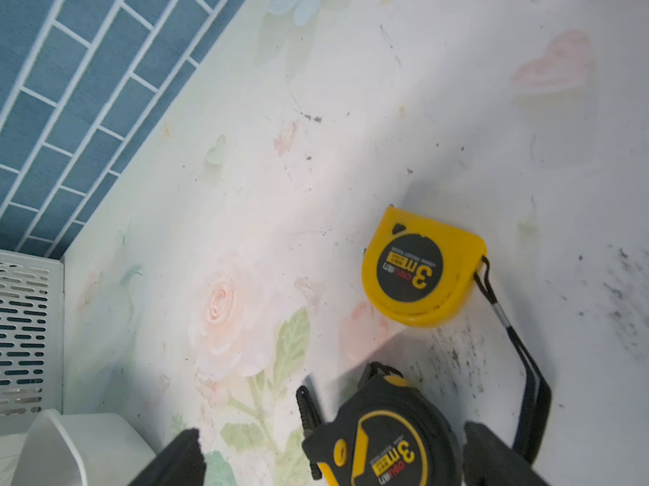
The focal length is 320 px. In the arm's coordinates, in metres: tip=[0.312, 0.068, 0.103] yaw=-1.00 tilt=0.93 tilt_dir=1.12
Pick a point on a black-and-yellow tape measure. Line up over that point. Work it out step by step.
Black-and-yellow tape measure: pixel (386, 454)
Where the gripper would land: (408, 413)
Offset right in the picture ~ -0.011 m
Offset up in the picture ~ -0.017 m
Picture right, in the arm's axes = (cos(yaw), sin(yaw)) = (cos(-1.00), sin(-1.00)) = (0.540, -0.841)
Picture up, in the arm's axes = (-sin(yaw), cos(yaw)) = (0.841, 0.540)
Move = offset right * picture right + offset up * picture up = -0.011 * (0.540, -0.841) + (-0.017) * (0.841, 0.540) = (-0.020, 0.000) m
Goal = tip + move = (0.312, 0.068) + (-0.020, 0.000) = (0.292, 0.068) m
Length of the move = sqrt((-0.020)**2 + 0.000**2) = 0.02000 m
Already lined up (within 0.02 m)? 0.02000 >= 0.02, so no
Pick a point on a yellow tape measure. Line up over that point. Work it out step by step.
Yellow tape measure: pixel (420, 271)
Where the gripper would land: (408, 413)
Offset right in the picture ~ 0.009 m
Offset up in the picture ~ 0.062 m
Picture right, in the arm's axes = (cos(yaw), sin(yaw)) = (cos(-1.00), sin(-1.00)) = (0.540, -0.841)
Picture up, in the arm's axes = (-sin(yaw), cos(yaw)) = (0.841, 0.540)
Move = offset right * picture right + offset up * picture up = 0.009 * (0.540, -0.841) + 0.062 * (0.841, 0.540) = (0.057, 0.026) m
Goal = tip + move = (0.312, 0.068) + (0.057, 0.026) = (0.369, 0.094) m
Length of the move = sqrt(0.057**2 + 0.026**2) = 0.063 m
Already lined up (within 0.02 m)? 0.063 >= 0.02, so no
